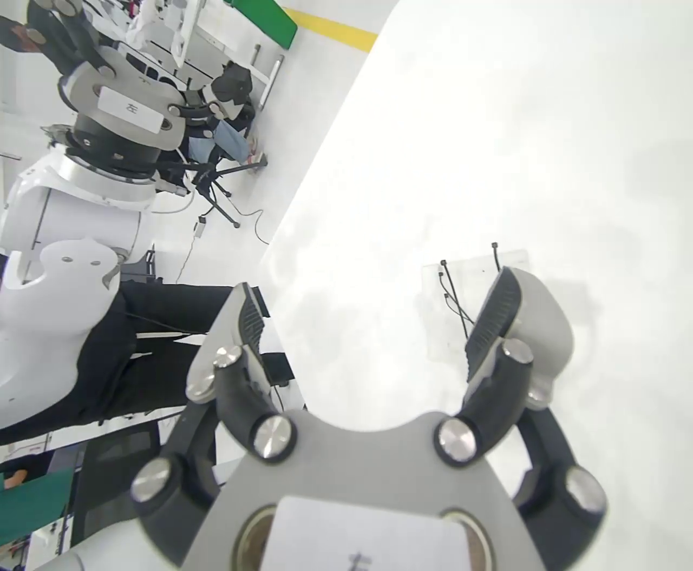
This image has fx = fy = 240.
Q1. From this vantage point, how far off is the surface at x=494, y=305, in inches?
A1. 3.7 in.

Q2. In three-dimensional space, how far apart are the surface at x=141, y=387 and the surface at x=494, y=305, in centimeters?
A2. 87.9 cm.

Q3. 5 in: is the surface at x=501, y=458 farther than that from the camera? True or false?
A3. True.

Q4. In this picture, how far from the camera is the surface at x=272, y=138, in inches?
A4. 81.3 in.

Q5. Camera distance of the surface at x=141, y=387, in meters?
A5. 0.624 m.

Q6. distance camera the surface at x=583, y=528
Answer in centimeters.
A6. 5.3 cm.

